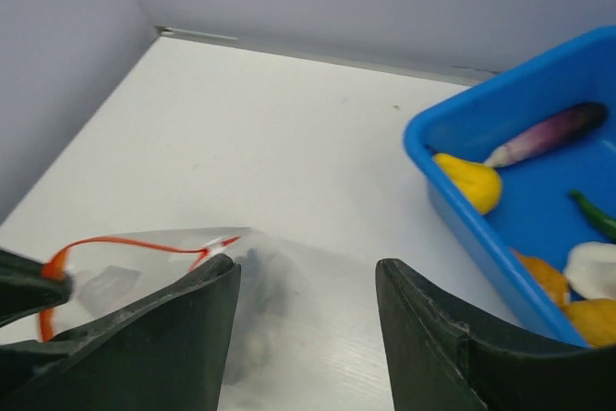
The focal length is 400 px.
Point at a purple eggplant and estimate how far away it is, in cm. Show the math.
Location: (555, 132)
Edges: (539, 123), (552, 150)
Size in the image = √((552 − 539)² + (150 − 123)²) = 30 px
Actual size ≈ 3.8 cm
Distance from the camera = focal length × actual size ÷ size in the image = 400 × 3.8 ÷ 30 = 50.7 cm
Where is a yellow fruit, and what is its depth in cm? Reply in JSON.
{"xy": [477, 179], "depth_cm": 45.3}
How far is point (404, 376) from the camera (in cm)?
10.9
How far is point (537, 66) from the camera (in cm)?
44.5
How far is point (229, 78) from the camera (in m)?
0.713
